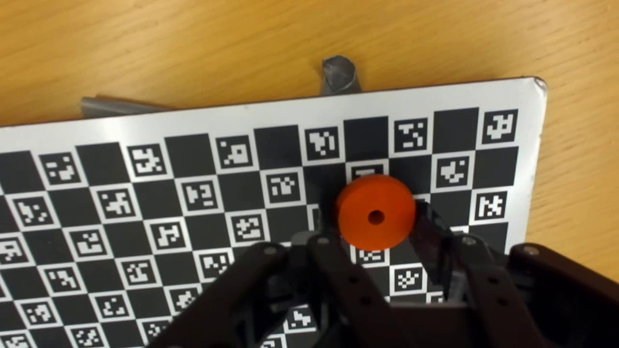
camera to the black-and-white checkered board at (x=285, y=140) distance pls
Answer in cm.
Approx. 15.9 cm.
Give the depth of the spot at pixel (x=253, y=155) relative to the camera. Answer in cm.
Approx. 16.2 cm.
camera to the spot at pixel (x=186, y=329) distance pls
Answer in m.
Approx. 0.084 m.
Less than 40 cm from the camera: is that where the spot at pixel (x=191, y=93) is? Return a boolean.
True
